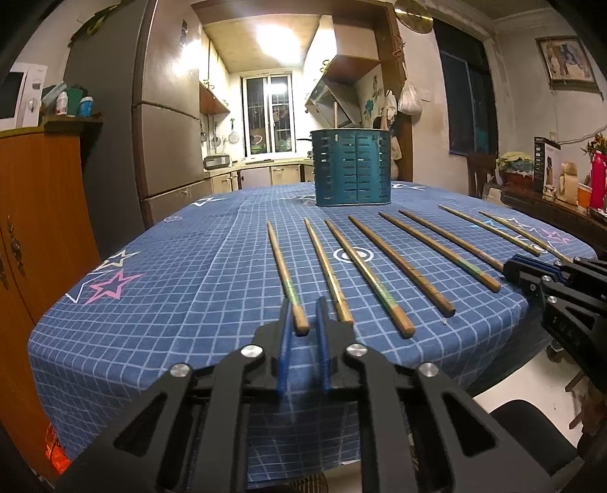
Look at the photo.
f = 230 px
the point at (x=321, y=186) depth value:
408 mm
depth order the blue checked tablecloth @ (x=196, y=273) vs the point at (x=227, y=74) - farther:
the point at (x=227, y=74)
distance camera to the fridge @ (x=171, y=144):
767 mm
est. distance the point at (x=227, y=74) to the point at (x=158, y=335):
3567 mm
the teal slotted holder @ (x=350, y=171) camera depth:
387 mm
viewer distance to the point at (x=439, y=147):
1348 mm
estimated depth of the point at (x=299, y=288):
161 mm
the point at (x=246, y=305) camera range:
146 mm
